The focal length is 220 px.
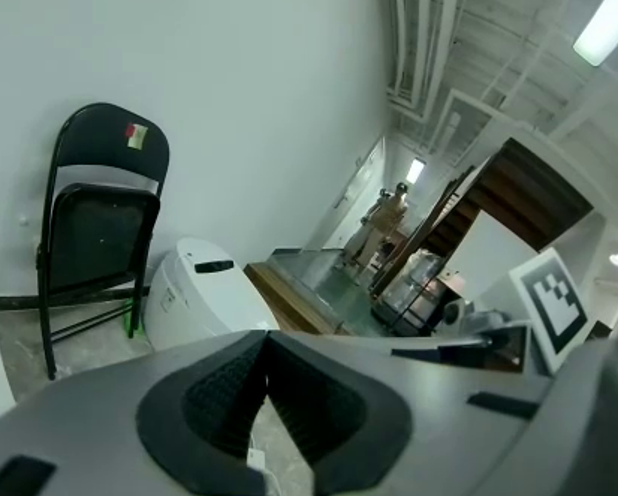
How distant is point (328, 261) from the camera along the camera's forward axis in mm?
4018

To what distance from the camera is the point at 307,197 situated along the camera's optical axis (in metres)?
2.255

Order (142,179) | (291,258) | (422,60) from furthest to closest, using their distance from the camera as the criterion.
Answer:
(291,258), (422,60), (142,179)

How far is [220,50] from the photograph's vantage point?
24.96 inches

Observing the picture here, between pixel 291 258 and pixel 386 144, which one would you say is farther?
pixel 386 144

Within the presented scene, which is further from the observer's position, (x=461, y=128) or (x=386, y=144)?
(x=386, y=144)

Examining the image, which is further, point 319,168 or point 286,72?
point 319,168

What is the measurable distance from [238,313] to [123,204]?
0.642 m

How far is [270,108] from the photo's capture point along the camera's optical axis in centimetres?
107.3

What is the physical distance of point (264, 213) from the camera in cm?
175.1

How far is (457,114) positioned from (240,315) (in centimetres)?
272.2

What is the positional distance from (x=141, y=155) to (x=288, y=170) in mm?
1140

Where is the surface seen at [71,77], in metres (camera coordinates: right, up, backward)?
(-0.636, 0.462, -0.296)

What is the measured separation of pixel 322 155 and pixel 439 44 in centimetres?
131.1

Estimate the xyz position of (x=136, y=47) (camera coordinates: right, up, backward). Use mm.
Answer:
(-498, 608, -395)

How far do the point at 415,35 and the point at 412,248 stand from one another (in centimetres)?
299.4

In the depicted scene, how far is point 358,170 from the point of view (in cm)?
306.5

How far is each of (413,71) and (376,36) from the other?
0.632 metres

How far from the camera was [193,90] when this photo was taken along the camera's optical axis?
66.7 cm

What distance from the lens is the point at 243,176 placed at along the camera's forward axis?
4.116 ft

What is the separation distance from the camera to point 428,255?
9.480 ft

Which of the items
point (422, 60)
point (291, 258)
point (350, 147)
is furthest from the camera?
point (291, 258)

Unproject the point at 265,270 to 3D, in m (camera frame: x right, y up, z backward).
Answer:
(-0.433, -0.234, -2.264)
